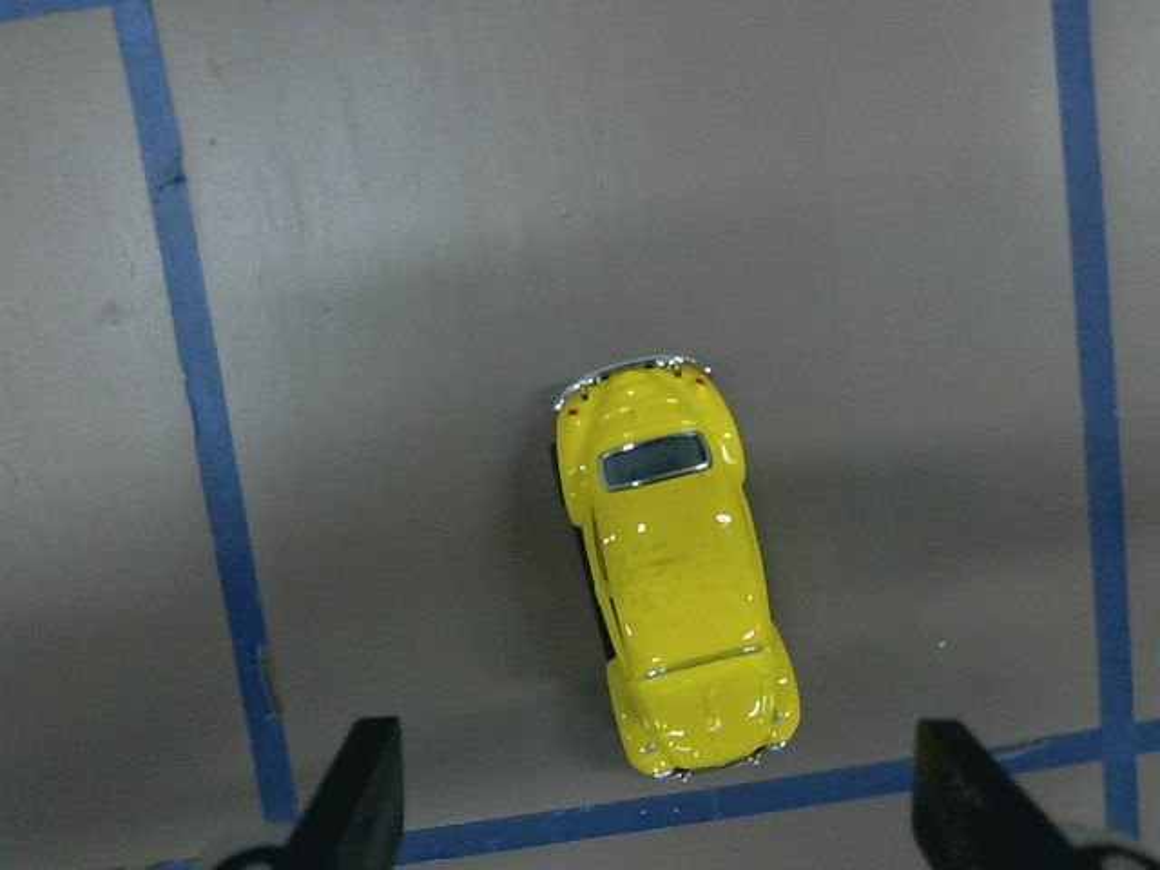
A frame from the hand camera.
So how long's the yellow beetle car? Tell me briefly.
The object referred to as the yellow beetle car is roughly 10.2cm long.

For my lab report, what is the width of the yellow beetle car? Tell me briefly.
The yellow beetle car is roughly 4.0cm across.

